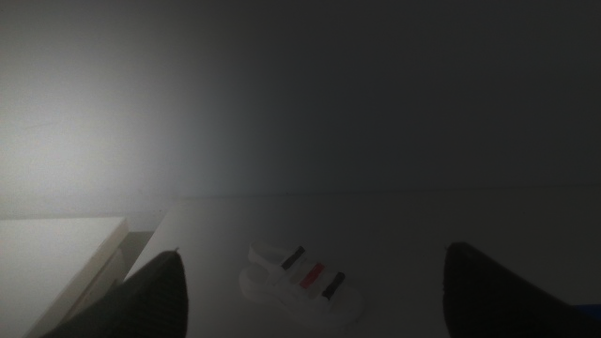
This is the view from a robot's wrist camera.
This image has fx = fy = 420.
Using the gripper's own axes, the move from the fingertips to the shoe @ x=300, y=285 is 0.004 m to the left, 0.170 m down and 0.219 m forward.
